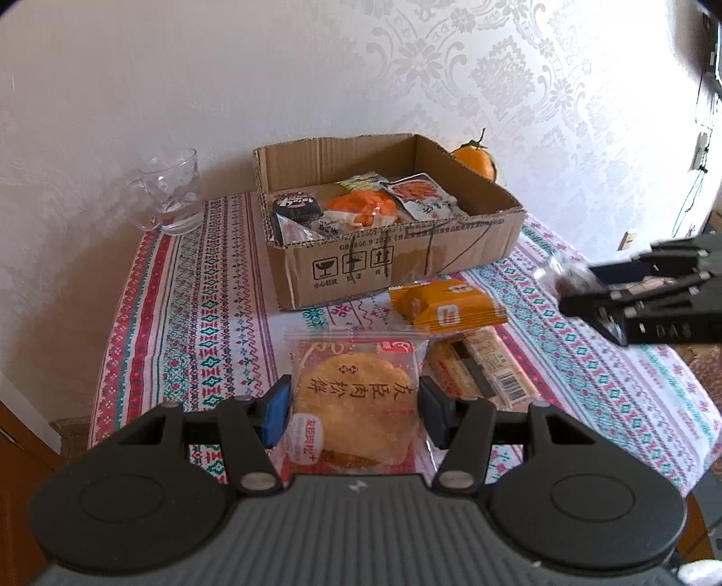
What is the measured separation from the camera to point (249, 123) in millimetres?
393

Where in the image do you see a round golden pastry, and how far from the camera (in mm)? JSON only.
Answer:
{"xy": [354, 404], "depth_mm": 129}

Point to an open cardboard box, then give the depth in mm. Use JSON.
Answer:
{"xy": [387, 257], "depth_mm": 276}

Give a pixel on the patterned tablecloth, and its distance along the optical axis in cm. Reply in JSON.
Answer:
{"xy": [198, 316], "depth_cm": 27.9}

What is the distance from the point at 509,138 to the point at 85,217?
29.20 inches

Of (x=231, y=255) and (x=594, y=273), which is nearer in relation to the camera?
(x=594, y=273)

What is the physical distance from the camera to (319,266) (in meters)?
0.259

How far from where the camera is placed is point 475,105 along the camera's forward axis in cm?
47.3

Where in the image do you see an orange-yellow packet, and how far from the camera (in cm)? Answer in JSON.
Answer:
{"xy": [446, 307], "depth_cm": 22.8}

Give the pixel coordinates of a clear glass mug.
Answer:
[169, 194]

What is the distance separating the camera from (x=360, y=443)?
0.118 meters

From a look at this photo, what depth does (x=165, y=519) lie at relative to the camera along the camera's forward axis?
0.043 metres

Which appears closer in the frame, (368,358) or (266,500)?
(266,500)

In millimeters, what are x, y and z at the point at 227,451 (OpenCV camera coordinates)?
(-30, 35, 69)

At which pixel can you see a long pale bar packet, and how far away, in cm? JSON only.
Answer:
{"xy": [482, 374], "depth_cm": 21.7}

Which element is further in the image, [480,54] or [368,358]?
[480,54]

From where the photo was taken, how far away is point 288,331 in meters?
0.271

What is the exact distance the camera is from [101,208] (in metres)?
0.377

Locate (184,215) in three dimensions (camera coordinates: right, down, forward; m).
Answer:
(-0.222, -0.114, 0.383)

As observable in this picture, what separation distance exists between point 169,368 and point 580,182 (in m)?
0.911

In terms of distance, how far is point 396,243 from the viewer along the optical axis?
0.269 m

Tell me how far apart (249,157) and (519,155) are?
1.664 ft

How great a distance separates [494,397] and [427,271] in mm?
141
